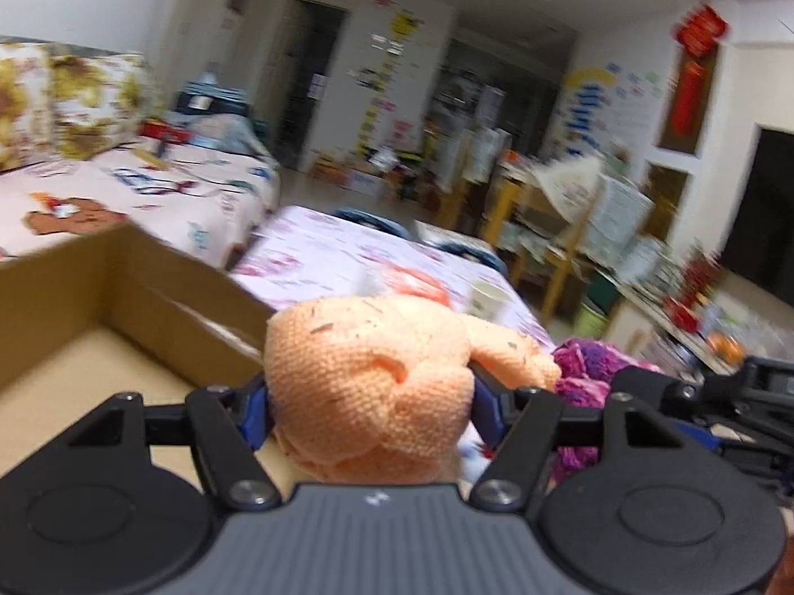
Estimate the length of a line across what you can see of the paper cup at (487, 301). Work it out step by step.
True size ≈ 5.0 cm
Edges: (470, 293), (502, 309)
Size in the image = √((502 - 470)² + (309 - 293)²) = 36 px
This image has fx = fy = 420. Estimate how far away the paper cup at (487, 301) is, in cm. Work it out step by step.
Depth = focal length · true size / size in the image = 420 · 5.0 / 36 = 58.3 cm
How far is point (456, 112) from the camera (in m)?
3.87
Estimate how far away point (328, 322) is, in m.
0.12
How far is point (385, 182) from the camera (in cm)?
359.1
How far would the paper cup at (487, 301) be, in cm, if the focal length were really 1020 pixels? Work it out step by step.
Depth = focal length · true size / size in the image = 1020 · 5.0 / 36 = 141.7 cm
